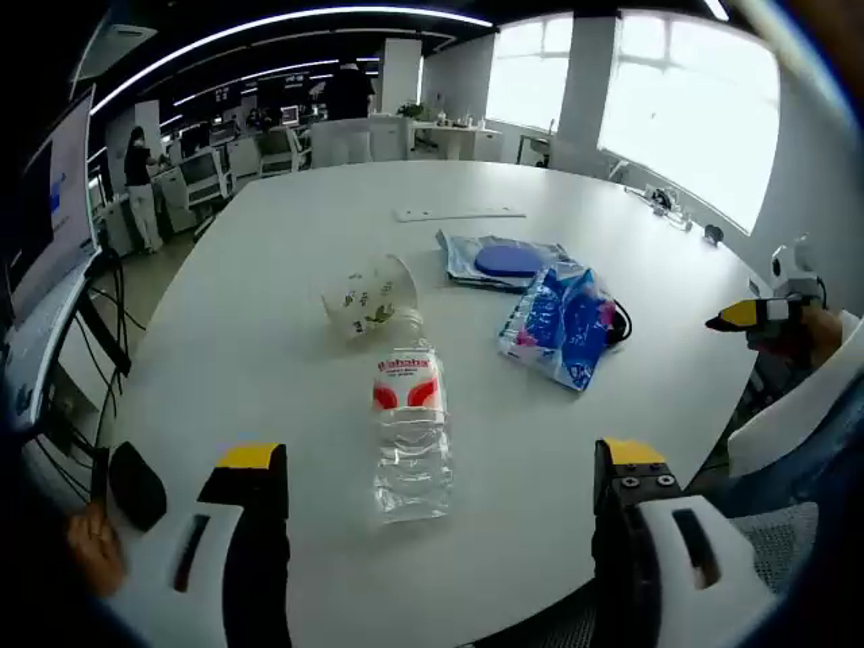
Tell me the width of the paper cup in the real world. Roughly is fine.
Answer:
about 5 cm
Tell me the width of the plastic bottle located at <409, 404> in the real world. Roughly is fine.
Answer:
about 5 cm
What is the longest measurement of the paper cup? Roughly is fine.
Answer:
about 9 cm
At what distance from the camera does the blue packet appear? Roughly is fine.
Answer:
about 27 cm
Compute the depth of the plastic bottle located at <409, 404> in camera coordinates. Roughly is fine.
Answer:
about 17 cm
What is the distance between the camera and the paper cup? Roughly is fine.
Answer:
about 25 cm
